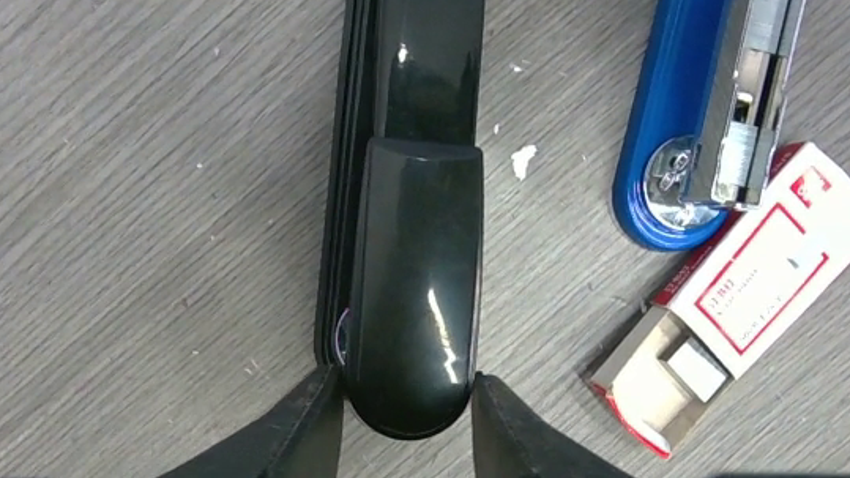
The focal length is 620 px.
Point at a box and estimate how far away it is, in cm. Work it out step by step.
Position in the image: (748, 284)
Edge pixels: (618, 415), (846, 175)
Size in pixels = √((846 − 618)² + (415 − 175)²) = 331 px
True size ≈ 10.3 cm
Depth = focal length × true size ÷ size in pixels = 620 × 10.3 ÷ 331 = 19.3 cm
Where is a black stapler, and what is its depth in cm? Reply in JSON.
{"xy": [398, 316], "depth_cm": 12.6}
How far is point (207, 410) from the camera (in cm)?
19.4
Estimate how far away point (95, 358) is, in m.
0.187
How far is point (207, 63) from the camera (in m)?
0.177
